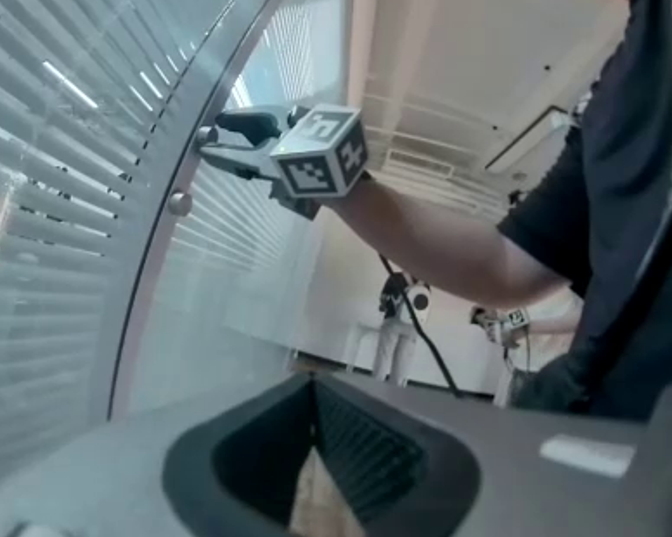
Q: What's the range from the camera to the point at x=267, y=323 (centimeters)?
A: 118 cm
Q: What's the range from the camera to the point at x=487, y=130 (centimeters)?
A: 280 cm
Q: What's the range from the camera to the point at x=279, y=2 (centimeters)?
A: 37 cm
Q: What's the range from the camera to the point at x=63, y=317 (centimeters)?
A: 18 cm
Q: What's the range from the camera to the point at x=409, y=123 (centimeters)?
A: 311 cm
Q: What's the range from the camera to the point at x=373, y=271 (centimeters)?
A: 353 cm
